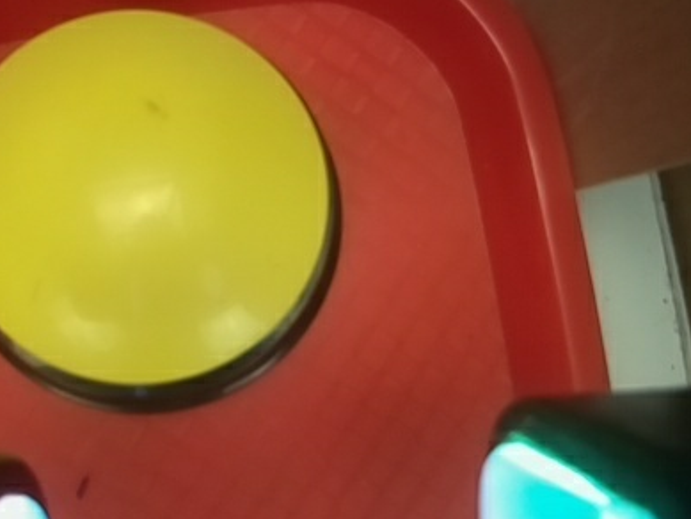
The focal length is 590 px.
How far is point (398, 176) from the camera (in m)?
0.143
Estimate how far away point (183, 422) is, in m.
0.136
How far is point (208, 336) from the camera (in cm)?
10.2
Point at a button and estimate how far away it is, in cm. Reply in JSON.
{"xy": [142, 196], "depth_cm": 10.1}
